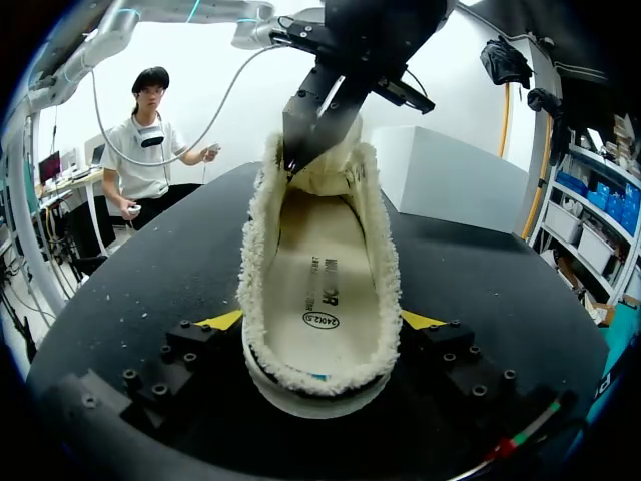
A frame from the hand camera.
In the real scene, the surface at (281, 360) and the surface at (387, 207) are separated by three hundred seven millimetres, point to point.
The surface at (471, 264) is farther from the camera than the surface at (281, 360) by one hundred thirty millimetres.
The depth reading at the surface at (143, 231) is one hundred ninety-seven millimetres.
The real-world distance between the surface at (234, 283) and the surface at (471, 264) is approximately two hundred fifty millimetres.
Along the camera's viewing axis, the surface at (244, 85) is one thousand one hundred one millimetres out.
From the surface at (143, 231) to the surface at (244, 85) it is one thousand four hundred seventeen millimetres.
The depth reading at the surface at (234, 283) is one hundred forty-nine millimetres.
